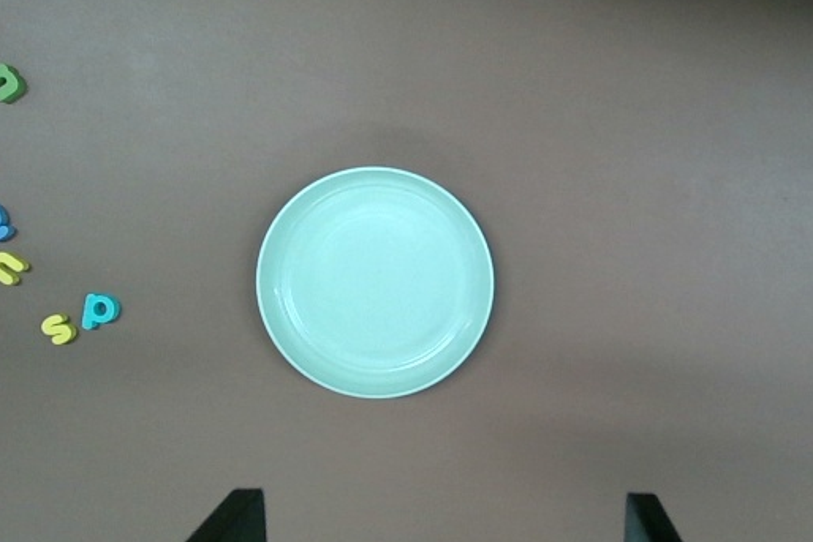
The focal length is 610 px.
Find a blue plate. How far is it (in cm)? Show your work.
Location: (377, 272)
Edge pixels: (257, 282), (492, 282)
Size in pixels = 492 − 257 = 235 px
Real size ≈ 19.9 cm
Distance from the camera = focal length × real size / size in pixels = 610 × 19.9 / 235 = 51.7 cm
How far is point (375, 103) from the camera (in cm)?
52.4
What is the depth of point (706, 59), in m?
0.544
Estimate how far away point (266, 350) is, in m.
0.543
